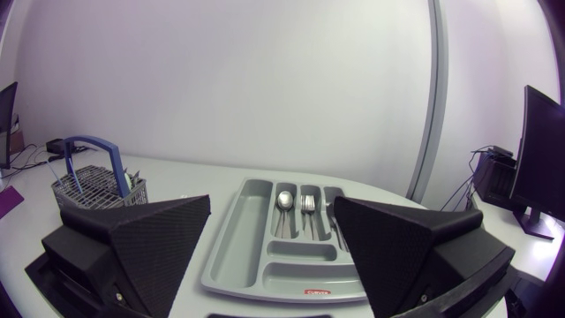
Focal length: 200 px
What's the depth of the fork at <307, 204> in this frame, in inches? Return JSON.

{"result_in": 20.4}

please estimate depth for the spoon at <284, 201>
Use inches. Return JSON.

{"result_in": 20.3}

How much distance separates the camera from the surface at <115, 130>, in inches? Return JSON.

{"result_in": 29.1}

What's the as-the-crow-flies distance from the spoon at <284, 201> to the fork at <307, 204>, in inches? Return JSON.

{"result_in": 2.5}

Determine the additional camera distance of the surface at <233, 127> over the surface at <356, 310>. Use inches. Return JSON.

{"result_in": 21.1}

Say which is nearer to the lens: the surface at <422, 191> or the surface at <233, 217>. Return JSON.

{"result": "surface at <233, 217>"}

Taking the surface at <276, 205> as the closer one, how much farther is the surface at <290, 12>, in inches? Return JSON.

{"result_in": 4.2}

